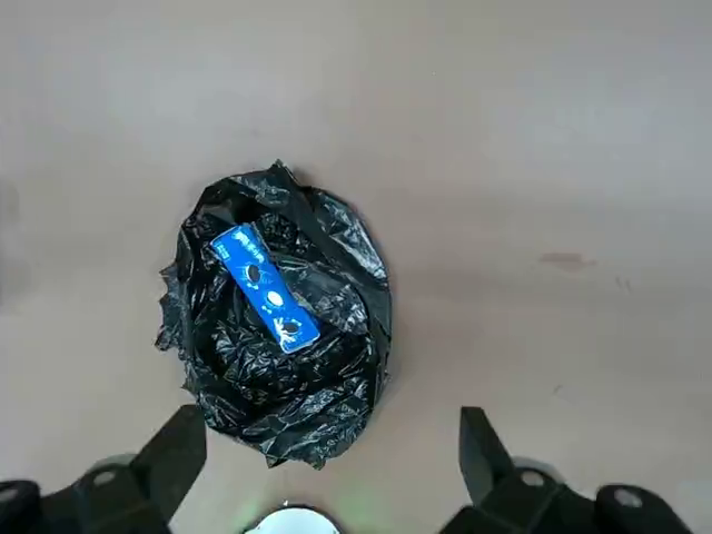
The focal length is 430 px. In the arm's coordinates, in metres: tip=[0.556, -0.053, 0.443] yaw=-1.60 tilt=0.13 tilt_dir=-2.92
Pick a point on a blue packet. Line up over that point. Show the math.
Blue packet: pixel (238, 247)
Where the gripper would land: (346, 231)
Gap right in the picture: about -0.131 m
Gap up in the picture: about -0.015 m
Picture right, in the arm's axes = (cos(yaw), sin(yaw)) = (cos(-1.60), sin(-1.60)) = (-0.029, -1.000)
Picture up, in the arm's axes = (-sin(yaw), cos(yaw)) = (1.000, -0.029)
Move = gap right * picture right + gap up * picture up = -0.131 * (-0.029, -1.000) + (-0.015) * (1.000, -0.029) = (-0.011, 0.131) m
Goal = tip + move = (0.556, -0.053) + (-0.011, 0.131) = (0.545, 0.078) m
Length of the move = sqrt((-0.011)^2 + 0.131^2) = 0.131 m
Lined up before the move (within 0.02 m)? 0.131 >= 0.02, so no
